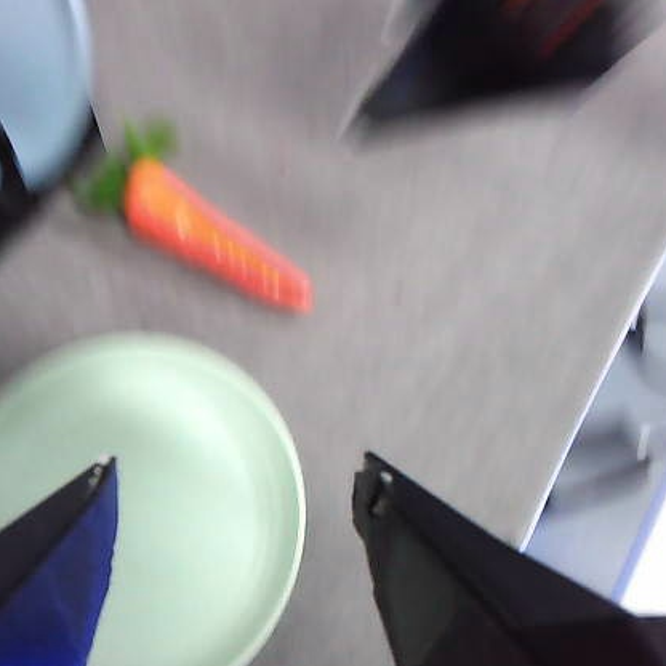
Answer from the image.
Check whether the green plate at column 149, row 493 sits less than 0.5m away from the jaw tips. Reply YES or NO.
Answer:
YES
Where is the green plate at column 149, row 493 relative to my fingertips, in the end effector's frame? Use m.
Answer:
left: 0.051, down: 0.153, forward: 0.240
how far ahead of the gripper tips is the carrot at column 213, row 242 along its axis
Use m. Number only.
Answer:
0.327
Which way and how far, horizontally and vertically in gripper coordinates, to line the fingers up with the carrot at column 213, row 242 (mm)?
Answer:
left: 17, down: 32
